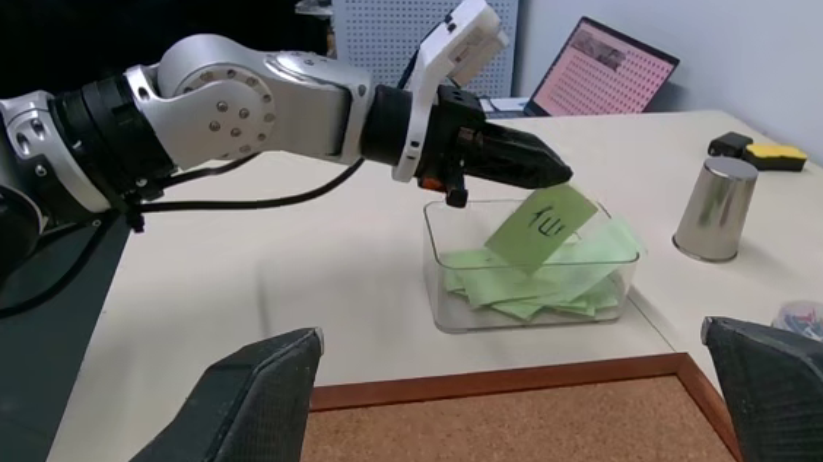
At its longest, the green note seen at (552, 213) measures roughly 7 cm.
